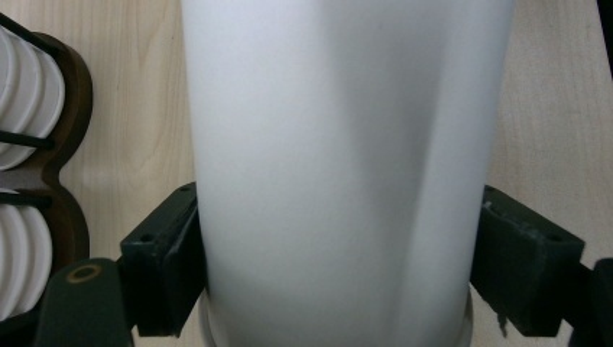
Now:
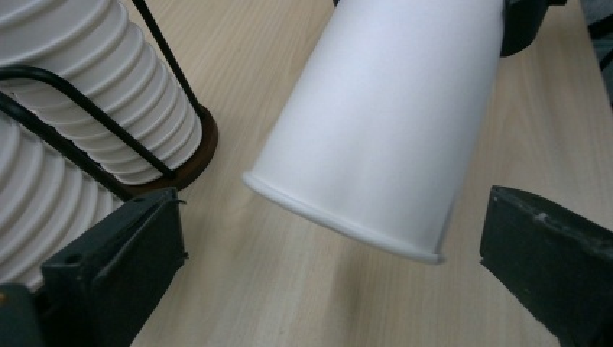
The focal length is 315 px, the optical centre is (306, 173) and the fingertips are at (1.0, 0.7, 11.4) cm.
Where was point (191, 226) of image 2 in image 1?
[99, 195]
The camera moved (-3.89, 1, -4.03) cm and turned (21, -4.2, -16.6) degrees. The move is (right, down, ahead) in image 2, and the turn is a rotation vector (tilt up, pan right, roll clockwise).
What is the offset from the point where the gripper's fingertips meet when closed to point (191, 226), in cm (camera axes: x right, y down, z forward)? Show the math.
Same point in image 1: (99, 195)
Lens distortion: small
Corrected for the turn = (99, 195) rotated by (-21, 4.2, 16.6) degrees = (105, 253)
Shift in x = 105 - 191 = -86 px
Pixels from centre = 105 - 306 = -201 px
Depth = (focal length * move right - pixels from centre * move ahead) / shift = (315 * (-3.89) - (-201) * (-4.03)) / (-86) = (-1225.35 - 810.03) / (-86) = -2035.38 / (-86) = 23.7 cm
Right of the camera = (x - centre x) * depth / focal length = (191 - 306) * 23.7 / 315 = -8.7 cm
Down from the camera = (y - centre y) * depth / focal length = (226 - 173) * 23.7 / 315 = 4.0 cm
Offset = (right, down, depth) - fingertips = (-8.7, 4.0, 23.7) - (1.0, 0.7, 11.4) = (-9.7, 3.3, 12.3) cm
Between the fingers? no
